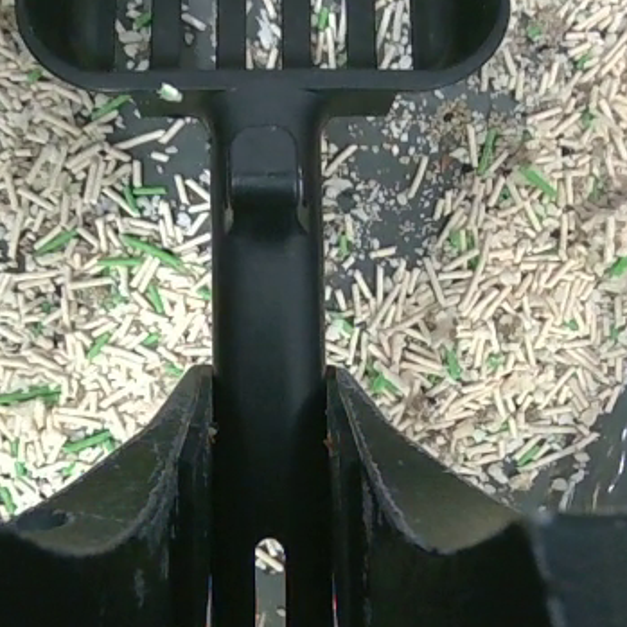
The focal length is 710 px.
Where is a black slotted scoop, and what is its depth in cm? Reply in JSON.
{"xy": [266, 115], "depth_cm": 13.9}
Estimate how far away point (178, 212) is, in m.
0.179
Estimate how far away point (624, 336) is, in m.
0.190
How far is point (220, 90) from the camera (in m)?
0.139
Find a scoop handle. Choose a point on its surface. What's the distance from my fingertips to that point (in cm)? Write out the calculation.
Where the fingertips would meet: pixel (270, 387), depth: about 14.9 cm
Scoop handle: pixel (270, 453), depth: about 13.0 cm
Ahead = object depth - fingertip depth = 13.0 - 14.9 = -1.9 cm
Right of the fingertips: about 0.0 cm
Down from the fingertips: about 1.0 cm
Distance = sqrt(ahead^2 + right^2 + down^2) = sqrt((-1.9)^2 + 0.0^2 + 1.0^2) = 2.1 cm
